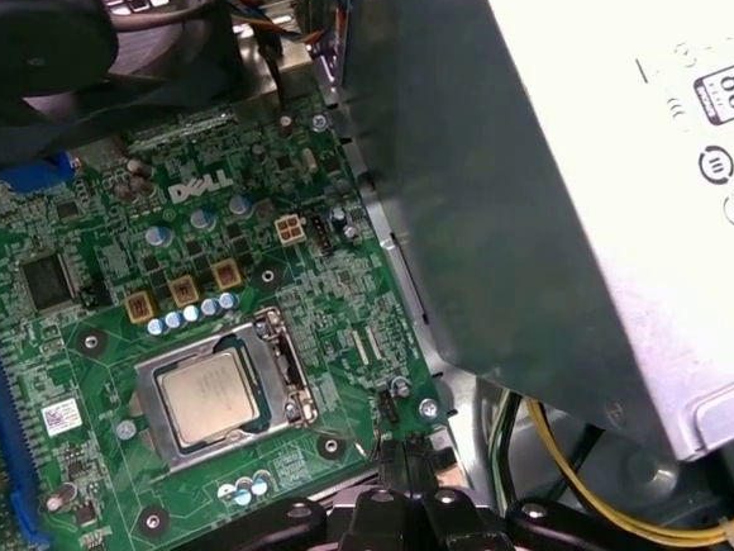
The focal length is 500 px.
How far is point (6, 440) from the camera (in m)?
0.184
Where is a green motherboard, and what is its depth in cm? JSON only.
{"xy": [198, 322], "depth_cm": 20.6}
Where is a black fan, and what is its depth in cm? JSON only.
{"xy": [65, 72], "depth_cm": 12.5}
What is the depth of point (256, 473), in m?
0.203
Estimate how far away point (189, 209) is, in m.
0.212
